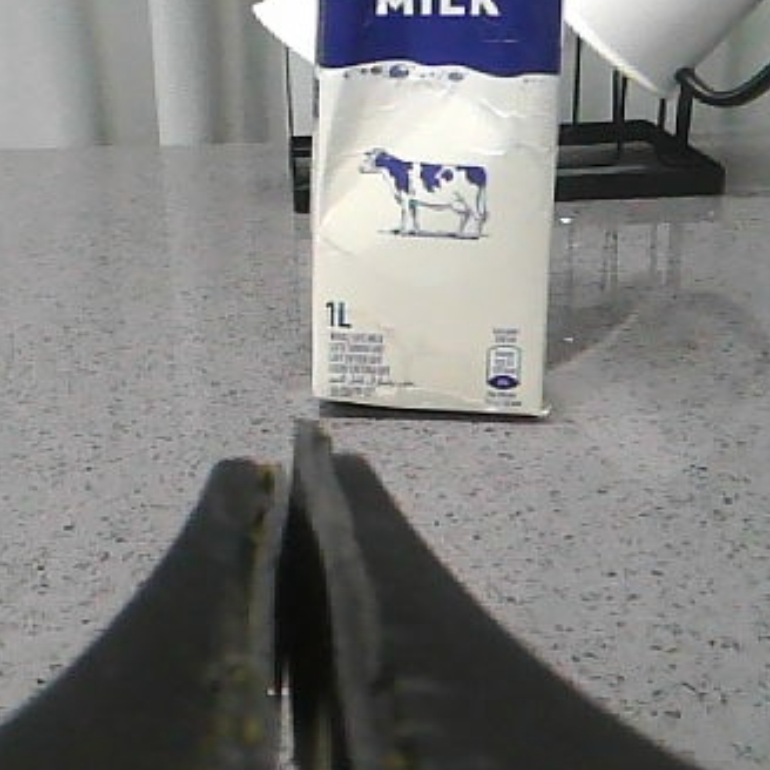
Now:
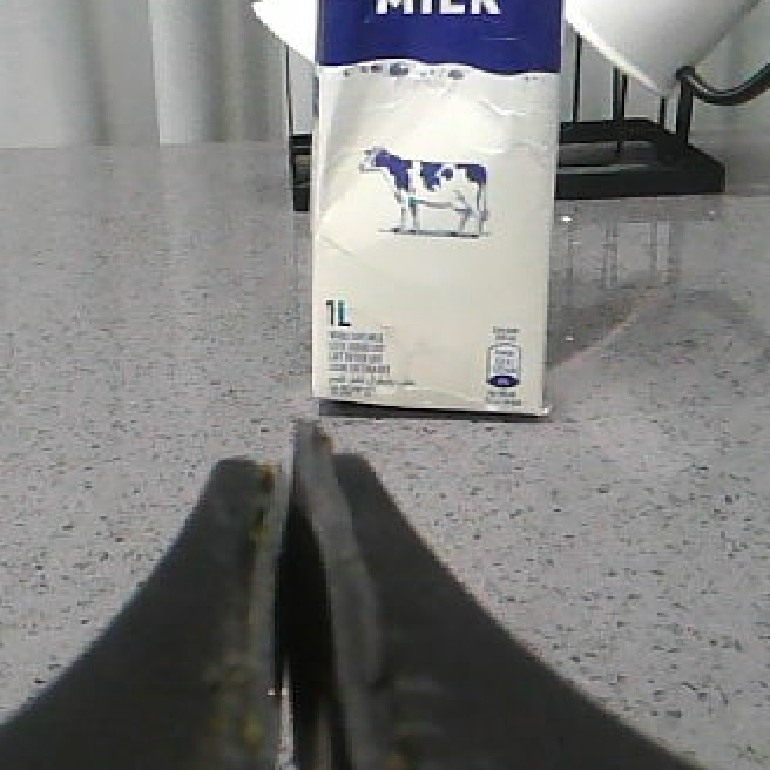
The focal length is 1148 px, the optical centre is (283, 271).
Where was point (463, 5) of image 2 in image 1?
[463, 7]
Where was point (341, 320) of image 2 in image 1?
[341, 321]
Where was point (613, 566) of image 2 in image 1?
[613, 567]
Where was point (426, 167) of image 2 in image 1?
[425, 169]
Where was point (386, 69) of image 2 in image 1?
[386, 70]
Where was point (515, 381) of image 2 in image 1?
[514, 382]
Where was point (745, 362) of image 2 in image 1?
[744, 363]
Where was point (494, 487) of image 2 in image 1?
[493, 487]
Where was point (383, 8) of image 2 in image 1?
[383, 10]
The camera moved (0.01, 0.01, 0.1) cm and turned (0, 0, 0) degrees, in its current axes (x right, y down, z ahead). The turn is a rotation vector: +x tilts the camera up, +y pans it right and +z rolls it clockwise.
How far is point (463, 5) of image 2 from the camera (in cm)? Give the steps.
Match in image 1: (463, 7)
Lens distortion: small
Corrected for the turn = (463, 7) rotated by (0, 0, 0) degrees = (463, 7)
Shift in y = 7 - 5 = 2 px, too small to triangulate
Depth by eye ≈ 32.7 cm
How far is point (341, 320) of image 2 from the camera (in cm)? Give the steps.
Match in image 1: (341, 321)
Lens distortion: small
Corrected for the turn = (341, 321) rotated by (0, 0, 0) degrees = (341, 321)
Shift in y = 321 - 320 = 1 px, too small to triangulate
Depth by eye ≈ 36.3 cm
